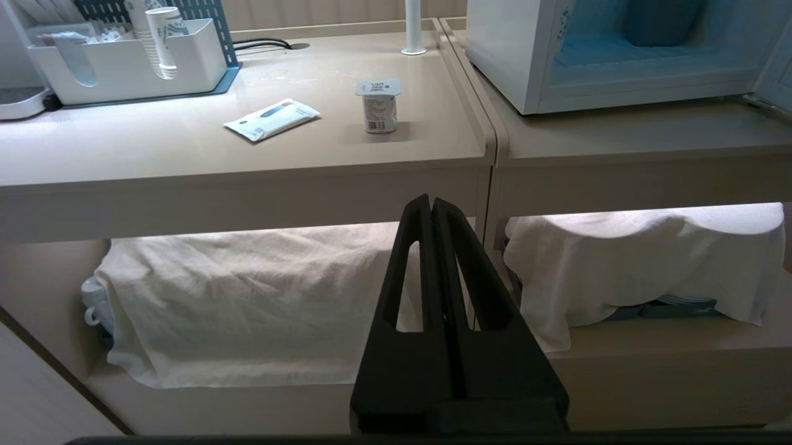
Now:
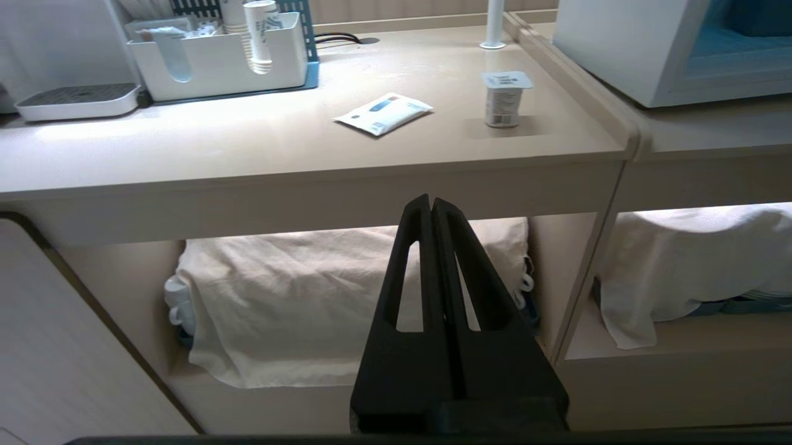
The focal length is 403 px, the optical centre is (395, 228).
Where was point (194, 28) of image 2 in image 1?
[98, 34]
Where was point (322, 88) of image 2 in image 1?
[231, 93]
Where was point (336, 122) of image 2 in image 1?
[225, 128]
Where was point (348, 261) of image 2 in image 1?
[264, 263]
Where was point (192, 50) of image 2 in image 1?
[95, 56]
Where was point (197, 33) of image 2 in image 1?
[100, 38]
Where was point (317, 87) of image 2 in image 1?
[227, 92]
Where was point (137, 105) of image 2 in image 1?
[44, 108]
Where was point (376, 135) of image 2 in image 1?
[254, 140]
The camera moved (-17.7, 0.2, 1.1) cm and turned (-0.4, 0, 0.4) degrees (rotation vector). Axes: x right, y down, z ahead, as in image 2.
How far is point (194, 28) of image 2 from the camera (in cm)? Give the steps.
Match in image 1: (98, 34)
Lens distortion: small
Without the rotation = (98, 34) rotated by (0.4, 0, -0.4) degrees = (96, 33)
Parallax in x = 96 - 194 = -98 px
Pixels from centre = 96 - 395 = -299 px
Depth = (focal length · move right - pixels from centre · move ahead) / parallax = (403 · (-17.7) - (-299) · 1.1) / (-98) = (-7133.1 - (-328.9)) / (-98) = -6804.2 / (-98) = 69.4 cm
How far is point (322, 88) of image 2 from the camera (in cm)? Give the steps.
Match in image 1: (231, 93)
Lens distortion: small
Without the rotation = (231, 93) rotated by (0.4, 0, -0.4) degrees = (230, 91)
Parallax in x = 230 - 322 = -92 px
Pixels from centre = 230 - 395 = -165 px
Depth = (focal length · move right - pixels from centre · move ahead) / parallax = (403 · (-17.7) - (-165) · 1.1) / (-92) = (-7133.1 - (-181.5)) / (-92) = -6951.6 / (-92) = 75.6 cm
